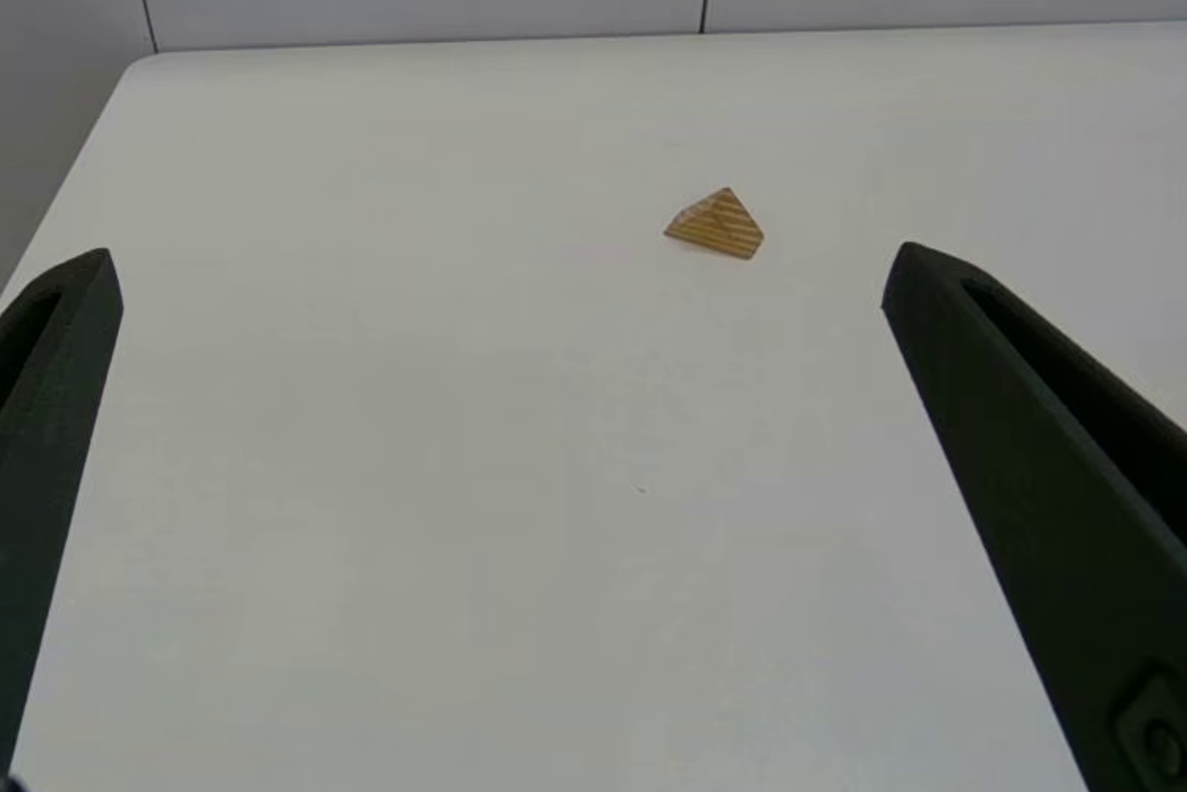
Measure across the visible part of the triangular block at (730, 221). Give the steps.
Real span ~ 4.2 cm
Edges: (685, 208), (761, 231)
Apparent span = sqrt((761 - 685)**2 + (231 - 208)**2) = 79 px
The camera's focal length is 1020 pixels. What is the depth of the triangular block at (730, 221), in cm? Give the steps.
Depth = focal length * real span / apparent span = 1020 * 4.2 / 79 = 54.2 cm
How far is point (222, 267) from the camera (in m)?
0.533
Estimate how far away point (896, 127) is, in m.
0.622
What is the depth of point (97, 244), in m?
0.554
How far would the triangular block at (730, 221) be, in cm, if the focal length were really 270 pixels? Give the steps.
Depth = focal length * real span / apparent span = 270 * 4.2 / 79 = 14.4 cm
